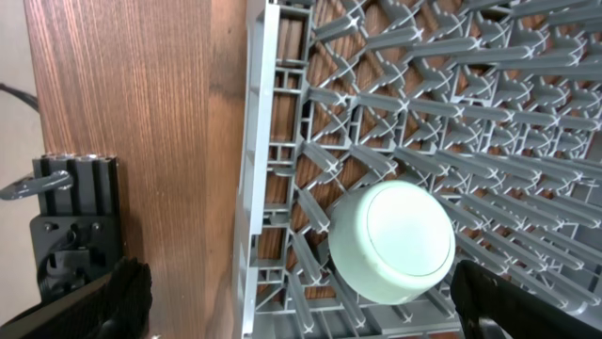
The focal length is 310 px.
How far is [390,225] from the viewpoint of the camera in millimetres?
266

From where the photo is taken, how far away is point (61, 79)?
0.877 feet

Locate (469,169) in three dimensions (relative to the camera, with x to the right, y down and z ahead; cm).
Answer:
(19.0, 0.0, 34.3)

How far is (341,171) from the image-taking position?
341 millimetres

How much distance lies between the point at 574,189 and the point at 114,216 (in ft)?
1.90

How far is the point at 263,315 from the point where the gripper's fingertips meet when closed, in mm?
300

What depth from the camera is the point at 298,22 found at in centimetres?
29.0

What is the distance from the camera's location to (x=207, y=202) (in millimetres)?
326

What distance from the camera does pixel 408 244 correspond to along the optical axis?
262 mm

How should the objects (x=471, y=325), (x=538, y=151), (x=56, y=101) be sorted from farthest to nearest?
(x=538, y=151), (x=56, y=101), (x=471, y=325)

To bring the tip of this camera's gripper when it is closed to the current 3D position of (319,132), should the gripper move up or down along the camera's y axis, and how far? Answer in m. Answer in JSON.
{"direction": "up", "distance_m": 0.072}

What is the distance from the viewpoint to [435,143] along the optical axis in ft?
1.14

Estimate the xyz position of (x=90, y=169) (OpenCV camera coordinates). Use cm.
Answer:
(-19.5, -0.1, 27.9)

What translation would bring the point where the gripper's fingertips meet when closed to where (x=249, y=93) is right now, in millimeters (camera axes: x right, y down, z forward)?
(-42, -97, 156)

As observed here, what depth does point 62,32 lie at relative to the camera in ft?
0.85

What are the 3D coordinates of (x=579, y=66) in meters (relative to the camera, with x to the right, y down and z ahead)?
(0.306, -0.114, 0.333)

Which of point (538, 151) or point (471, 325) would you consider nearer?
point (471, 325)

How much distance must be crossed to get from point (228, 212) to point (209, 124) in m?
0.10

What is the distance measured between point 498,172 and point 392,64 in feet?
0.68

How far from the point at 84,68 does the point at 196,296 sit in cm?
26.1

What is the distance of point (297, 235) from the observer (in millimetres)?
339

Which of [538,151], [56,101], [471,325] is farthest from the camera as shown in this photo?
[538,151]

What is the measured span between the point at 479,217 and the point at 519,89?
16.2 centimetres

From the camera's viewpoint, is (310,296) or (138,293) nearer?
(138,293)

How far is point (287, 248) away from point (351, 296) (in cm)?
11.4

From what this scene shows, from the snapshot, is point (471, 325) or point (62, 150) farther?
point (62, 150)

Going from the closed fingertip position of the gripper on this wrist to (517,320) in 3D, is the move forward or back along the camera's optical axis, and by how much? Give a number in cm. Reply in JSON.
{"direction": "back", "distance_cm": 2.8}
